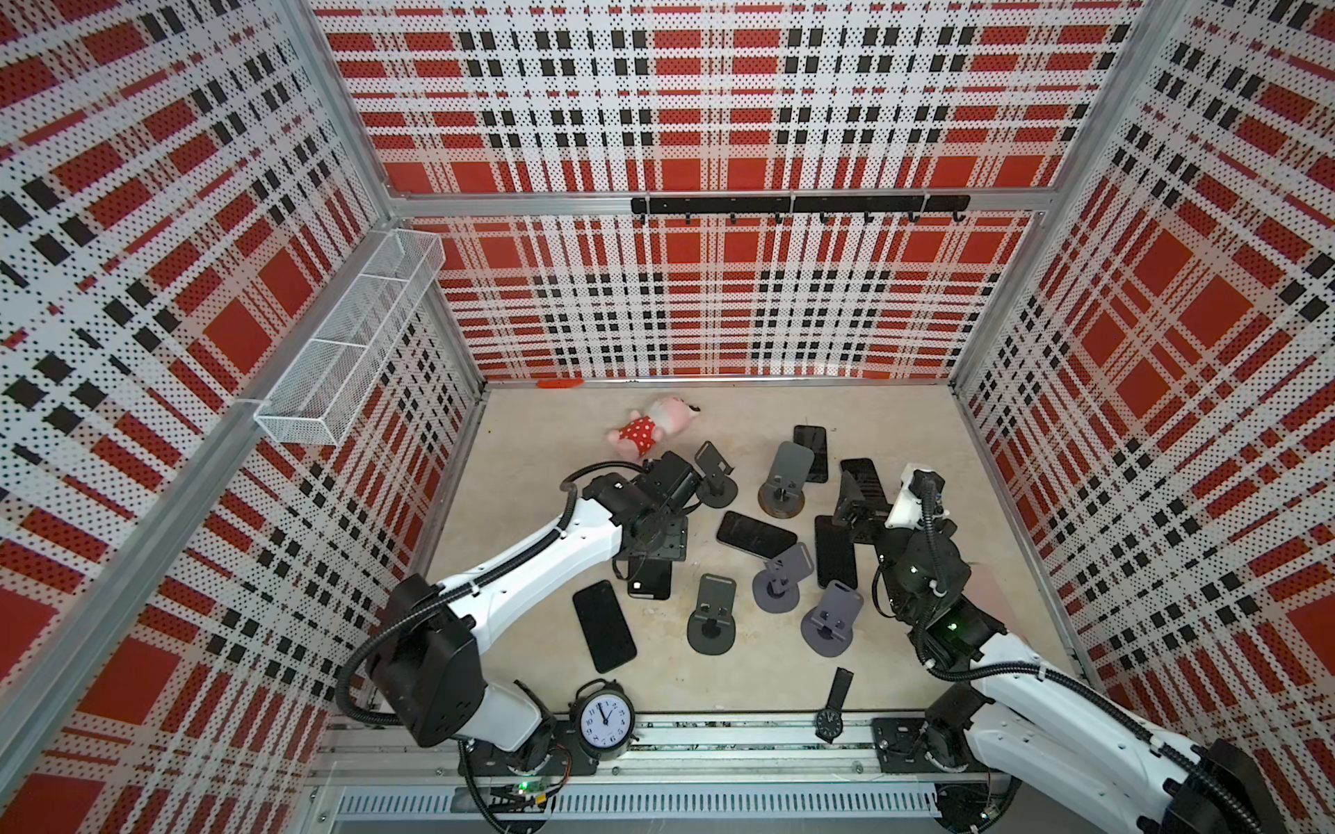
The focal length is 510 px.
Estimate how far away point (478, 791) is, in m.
0.71
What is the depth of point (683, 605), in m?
0.89
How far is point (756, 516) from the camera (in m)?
1.00
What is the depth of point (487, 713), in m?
0.54
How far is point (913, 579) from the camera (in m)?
0.59
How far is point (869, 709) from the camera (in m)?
0.79
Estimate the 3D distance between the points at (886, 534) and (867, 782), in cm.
36.6
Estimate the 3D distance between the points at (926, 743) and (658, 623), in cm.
43.8
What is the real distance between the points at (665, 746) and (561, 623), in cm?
25.7
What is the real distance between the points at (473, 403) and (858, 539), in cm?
98.0
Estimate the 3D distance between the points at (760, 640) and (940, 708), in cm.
28.4
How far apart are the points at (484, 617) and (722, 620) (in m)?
0.46
